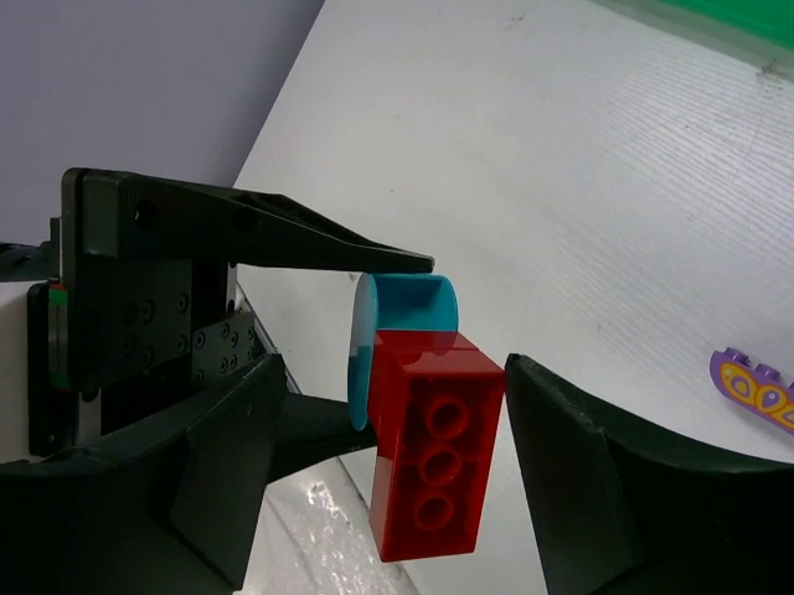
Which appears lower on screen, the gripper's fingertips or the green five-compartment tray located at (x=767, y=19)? The gripper's fingertips
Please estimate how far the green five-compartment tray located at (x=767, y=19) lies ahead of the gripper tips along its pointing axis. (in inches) Approx. 8 inches
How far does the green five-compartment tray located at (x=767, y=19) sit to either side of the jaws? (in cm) 20 centimetres right
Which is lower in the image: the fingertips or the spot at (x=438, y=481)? The spot at (x=438, y=481)
